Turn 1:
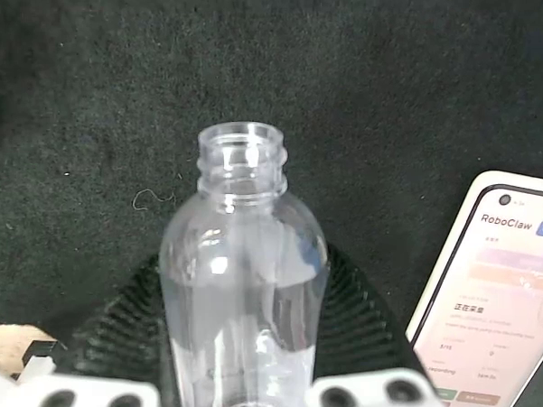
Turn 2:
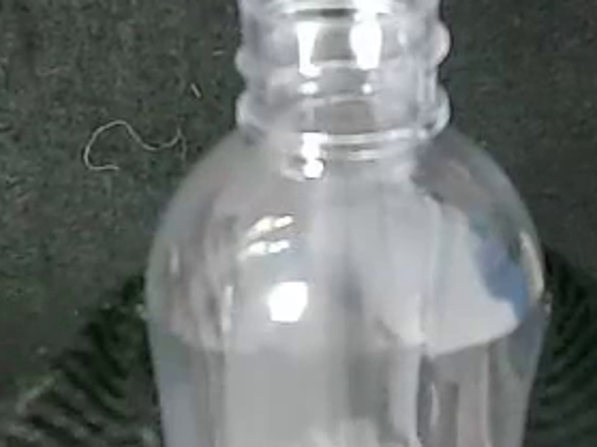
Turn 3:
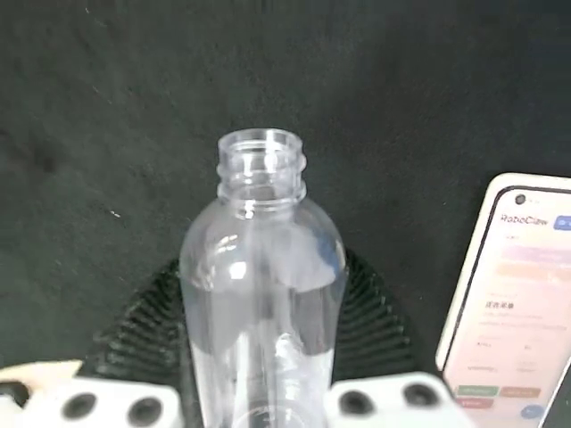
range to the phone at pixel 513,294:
19 centimeters.
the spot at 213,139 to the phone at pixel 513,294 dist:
16 centimeters.
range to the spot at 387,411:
7 centimeters.
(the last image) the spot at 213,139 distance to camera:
17 centimeters.
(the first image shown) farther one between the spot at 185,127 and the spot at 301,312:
The spot at 185,127.
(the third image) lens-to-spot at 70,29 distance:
16 centimeters.
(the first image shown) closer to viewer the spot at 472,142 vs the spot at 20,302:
The spot at 472,142.
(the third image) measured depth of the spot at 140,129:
17 centimeters.
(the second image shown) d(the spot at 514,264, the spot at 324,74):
3 centimeters.
